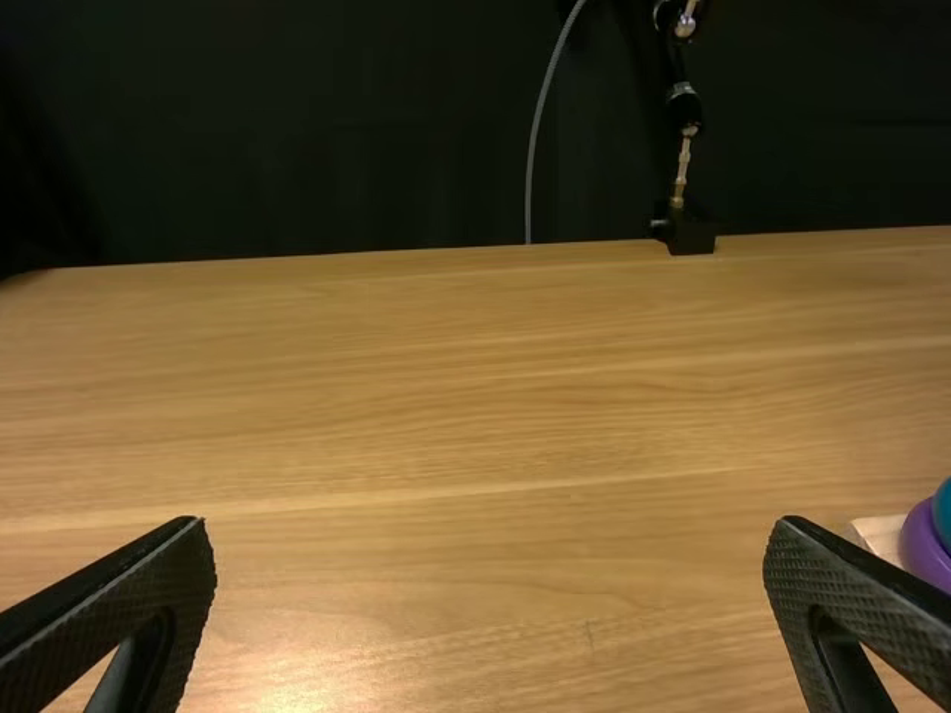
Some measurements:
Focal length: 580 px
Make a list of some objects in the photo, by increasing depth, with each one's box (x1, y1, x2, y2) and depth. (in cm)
purple ring: [899, 498, 951, 593]; 23.3 cm
light wooden base: [845, 514, 906, 567]; 25.8 cm
black clamp mount: [648, 0, 716, 255]; 58.4 cm

